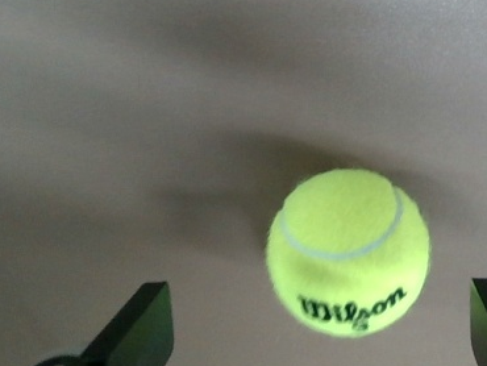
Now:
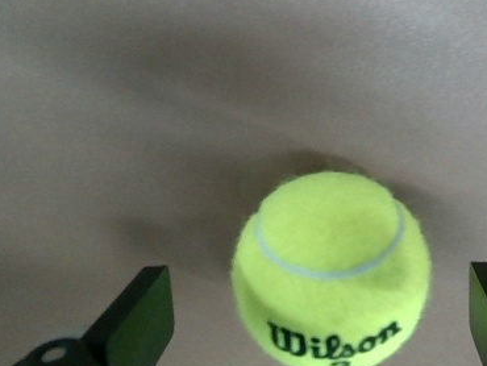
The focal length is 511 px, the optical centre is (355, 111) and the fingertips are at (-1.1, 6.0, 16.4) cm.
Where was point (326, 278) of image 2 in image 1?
[340, 258]
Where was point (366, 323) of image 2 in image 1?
[376, 291]
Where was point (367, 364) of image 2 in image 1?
[382, 324]
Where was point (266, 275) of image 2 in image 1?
[293, 260]
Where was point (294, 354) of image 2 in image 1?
[321, 320]
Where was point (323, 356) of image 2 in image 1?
[344, 319]
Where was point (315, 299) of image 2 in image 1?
[333, 276]
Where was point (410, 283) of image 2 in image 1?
[410, 256]
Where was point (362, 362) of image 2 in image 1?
[377, 323]
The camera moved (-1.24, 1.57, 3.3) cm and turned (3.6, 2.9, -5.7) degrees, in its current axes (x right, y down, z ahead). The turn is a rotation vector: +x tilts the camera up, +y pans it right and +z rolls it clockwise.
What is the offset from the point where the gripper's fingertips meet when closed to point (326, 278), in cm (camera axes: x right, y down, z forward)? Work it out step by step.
Match in image 1: (340, 258)
Lens distortion: small
With the camera's turn undone = (340, 258) rotated by (-3.6, -2.9, 5.7) degrees = (297, 290)
Shift in x = 297 - 326 = -29 px
Pixels from centre = 297 - 355 = -58 px
Depth = (focal length · move right - pixels from centre · move ahead) / shift = (511 · (-1.24) - (-58) · 3.3) / (-29) = (-633.64 - (-191.4)) / (-29) = -442.24 / (-29) = 15.2 cm
Right of the camera = (x - centre x) · depth / focal length = (326 - 355) · 15.2 / 511 = -0.9 cm
Down from the camera = (y - centre y) · depth / focal length = (278 - 111) · 15.2 / 511 = 5.0 cm
Offset = (right, down, depth) - fingertips = (-0.9, 5.0, 15.2) - (-1.1, 6.0, 16.4) = (0.2, -1.0, -1.2) cm
If I closed now, would that point be between the fingertips? maybe
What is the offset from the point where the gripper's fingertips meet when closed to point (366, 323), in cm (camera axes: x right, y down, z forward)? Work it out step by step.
Match in image 1: (376, 291)
Lens distortion: small
With the camera's turn undone = (376, 291) rotated by (-3.6, -2.9, 5.7) degrees = (330, 328)
Shift in x = 330 - 366 = -36 px
Pixels from centre = 330 - 355 = -25 px
Depth = (focal length · move right - pixels from centre · move ahead) / shift = (511 · (-1.24) - (-25) · 3.3) / (-36) = (-633.64 - (-82.5)) / (-36) = -551.14 / (-36) = 15.3 cm
Right of the camera = (x - centre x) · depth / focal length = (366 - 355) · 15.3 / 511 = 0.3 cm
Down from the camera = (y - centre y) · depth / focal length = (323 - 111) · 15.3 / 511 = 6.3 cm
Offset = (right, down, depth) - fingertips = (0.3, 6.3, 15.3) - (-1.1, 6.0, 16.4) = (1.4, 0.3, -1.1) cm
If I closed now, would that point be between the fingertips? yes
